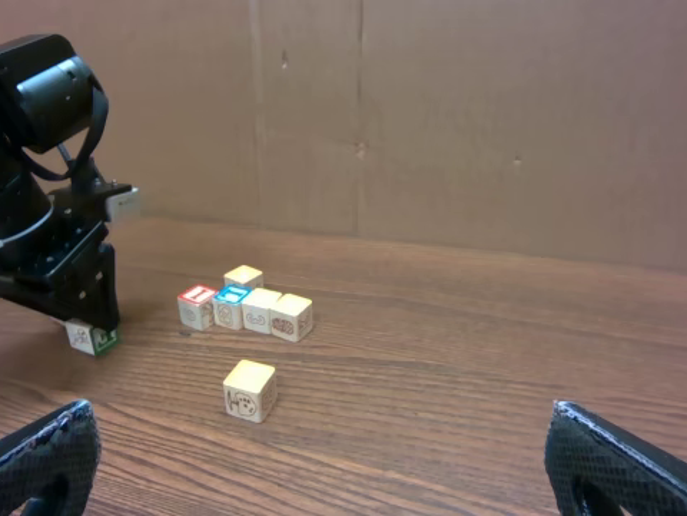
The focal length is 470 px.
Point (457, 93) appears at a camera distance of 541 mm.
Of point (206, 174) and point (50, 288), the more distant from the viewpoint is point (206, 174).
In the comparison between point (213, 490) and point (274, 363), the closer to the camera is point (213, 490).
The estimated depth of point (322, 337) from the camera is 439 mm.
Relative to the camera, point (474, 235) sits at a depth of 603 mm.
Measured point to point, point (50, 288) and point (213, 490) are 190 mm apart.
